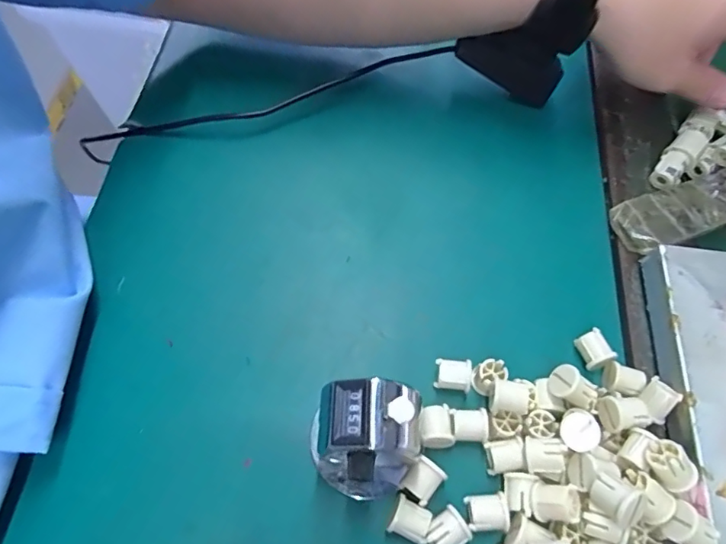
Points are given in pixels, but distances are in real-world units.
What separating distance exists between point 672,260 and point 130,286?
0.290 metres

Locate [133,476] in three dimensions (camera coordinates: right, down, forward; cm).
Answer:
(-10.9, 9.7, 24.3)

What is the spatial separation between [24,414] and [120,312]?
70 mm

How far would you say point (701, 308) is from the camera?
0.260m

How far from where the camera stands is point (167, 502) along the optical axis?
24.1 cm

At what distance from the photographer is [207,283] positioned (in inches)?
11.16

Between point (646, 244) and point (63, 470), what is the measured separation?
32.1 cm

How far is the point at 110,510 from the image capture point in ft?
0.771

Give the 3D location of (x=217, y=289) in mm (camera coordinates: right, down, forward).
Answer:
(-79, 10, 281)

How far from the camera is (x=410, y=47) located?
0.336 metres

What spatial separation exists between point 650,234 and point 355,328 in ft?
0.569

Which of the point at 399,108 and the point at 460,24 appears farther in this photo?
the point at 399,108

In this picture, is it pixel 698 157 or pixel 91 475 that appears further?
pixel 698 157

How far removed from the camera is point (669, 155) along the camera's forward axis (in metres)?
0.316

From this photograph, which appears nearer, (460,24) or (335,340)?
(335,340)

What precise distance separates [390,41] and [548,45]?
9.8 centimetres

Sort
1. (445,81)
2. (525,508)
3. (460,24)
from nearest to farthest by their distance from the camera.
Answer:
(525,508) → (460,24) → (445,81)

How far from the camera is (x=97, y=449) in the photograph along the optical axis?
245mm

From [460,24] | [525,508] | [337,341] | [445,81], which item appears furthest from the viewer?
[445,81]

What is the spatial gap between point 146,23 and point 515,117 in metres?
0.790

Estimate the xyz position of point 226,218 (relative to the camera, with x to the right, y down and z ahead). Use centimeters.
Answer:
(-8.1, -3.2, 30.8)

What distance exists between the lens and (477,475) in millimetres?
242

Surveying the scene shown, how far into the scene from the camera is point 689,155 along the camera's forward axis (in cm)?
31.5
